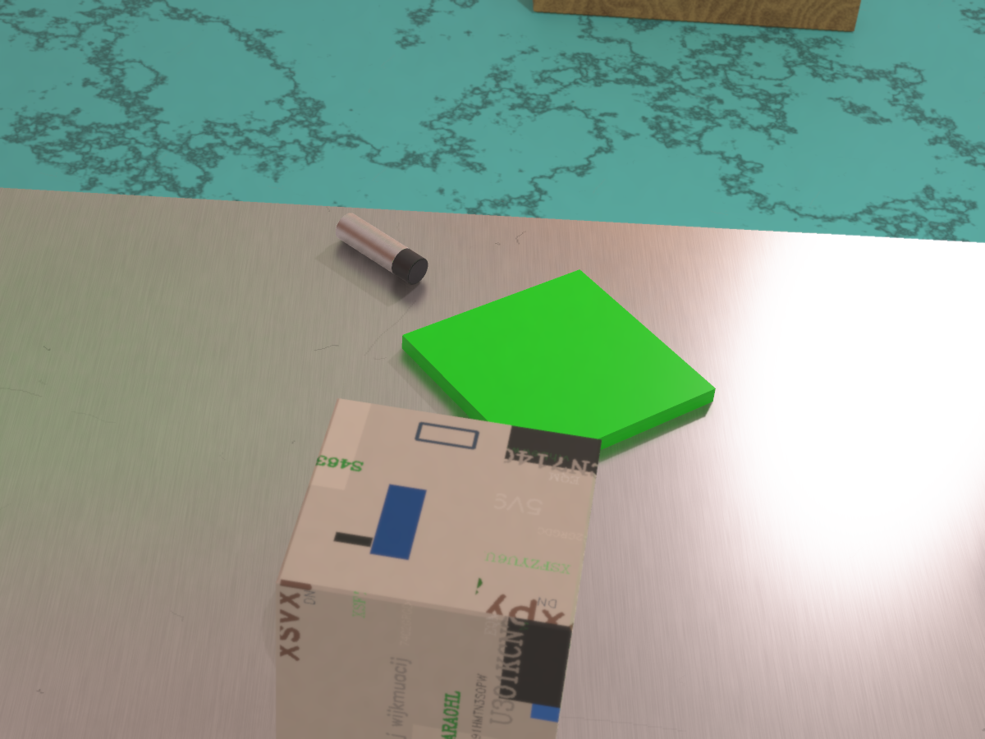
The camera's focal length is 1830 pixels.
Q: Estimate depth: the battery at (382, 248).
A: 87.6 cm
Q: Can you tell if point (479, 511) is closer to the camera than the tile at (559, 364)?
A: yep
Q: camera to point (599, 364) distance pls
A: 82.9 cm
Q: distance point (628, 428) and point (479, 511)
A: 34.1 cm
Q: What's the straight distance from the battery at (382, 248) over to the tile at (559, 364)?
A: 11.2 cm
